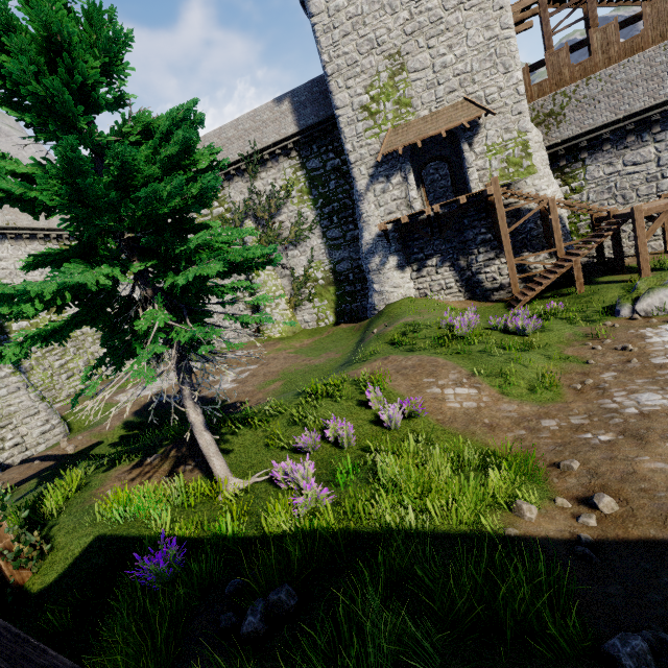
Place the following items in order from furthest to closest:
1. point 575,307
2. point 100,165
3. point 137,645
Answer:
point 575,307
point 100,165
point 137,645

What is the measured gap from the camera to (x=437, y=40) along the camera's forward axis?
17703mm

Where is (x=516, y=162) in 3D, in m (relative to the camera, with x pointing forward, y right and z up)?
(18.16, 9.90, 9.33)

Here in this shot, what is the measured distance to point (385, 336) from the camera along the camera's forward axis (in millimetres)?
15312

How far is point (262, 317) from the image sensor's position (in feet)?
21.8

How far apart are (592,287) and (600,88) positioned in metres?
10.9

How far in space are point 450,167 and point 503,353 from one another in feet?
45.7

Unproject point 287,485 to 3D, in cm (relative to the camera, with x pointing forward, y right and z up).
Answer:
(680, -95, -309)

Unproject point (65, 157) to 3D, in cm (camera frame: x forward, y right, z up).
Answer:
(446, -359, 236)

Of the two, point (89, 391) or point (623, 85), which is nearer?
point (89, 391)

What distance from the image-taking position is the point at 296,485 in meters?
6.54

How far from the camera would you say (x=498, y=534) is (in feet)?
13.4

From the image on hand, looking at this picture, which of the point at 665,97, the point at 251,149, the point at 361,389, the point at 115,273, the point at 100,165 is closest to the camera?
the point at 115,273

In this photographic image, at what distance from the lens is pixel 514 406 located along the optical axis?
26.5ft

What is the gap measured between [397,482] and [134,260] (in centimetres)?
618

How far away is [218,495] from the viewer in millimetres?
7086

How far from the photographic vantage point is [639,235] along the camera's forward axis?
1432cm

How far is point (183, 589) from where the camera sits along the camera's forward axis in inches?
158

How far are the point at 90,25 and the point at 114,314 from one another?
17.5 feet

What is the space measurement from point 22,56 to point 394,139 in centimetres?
1800

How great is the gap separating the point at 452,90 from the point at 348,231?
10076 millimetres

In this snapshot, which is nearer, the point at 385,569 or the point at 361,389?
the point at 385,569

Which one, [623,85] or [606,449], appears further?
[623,85]
